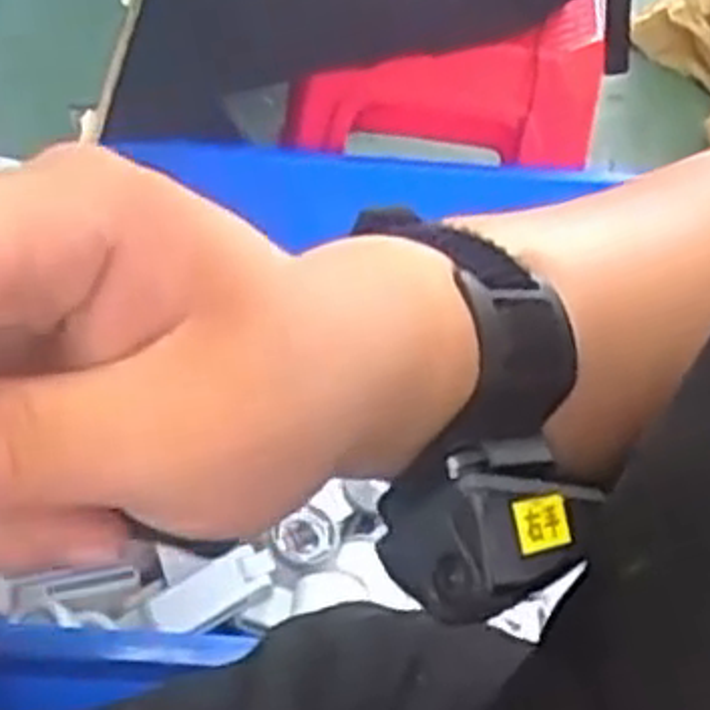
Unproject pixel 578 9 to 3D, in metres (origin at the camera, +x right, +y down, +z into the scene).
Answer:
(0.210, -0.325, 1.136)

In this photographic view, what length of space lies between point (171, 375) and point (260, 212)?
34.19 inches

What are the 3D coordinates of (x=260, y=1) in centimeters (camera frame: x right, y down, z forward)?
(-9.2, -34.8, 116.5)

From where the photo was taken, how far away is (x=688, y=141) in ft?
6.597

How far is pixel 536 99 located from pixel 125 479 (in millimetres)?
1009

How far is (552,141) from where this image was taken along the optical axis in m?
1.198

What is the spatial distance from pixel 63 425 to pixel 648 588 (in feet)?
0.478

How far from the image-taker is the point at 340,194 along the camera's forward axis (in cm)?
111.5

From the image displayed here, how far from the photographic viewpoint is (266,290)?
23.8cm

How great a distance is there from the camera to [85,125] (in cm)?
52.9

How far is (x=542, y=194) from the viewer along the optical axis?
1.198m

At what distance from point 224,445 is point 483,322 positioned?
0.098 metres

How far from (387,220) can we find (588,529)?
0.315 ft

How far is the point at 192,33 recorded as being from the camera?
1.142 meters

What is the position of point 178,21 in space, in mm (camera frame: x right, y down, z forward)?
(-167, -316, 1117)

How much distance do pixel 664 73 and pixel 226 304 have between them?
1.880 m

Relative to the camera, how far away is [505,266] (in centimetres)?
31.5

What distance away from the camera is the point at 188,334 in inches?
8.90
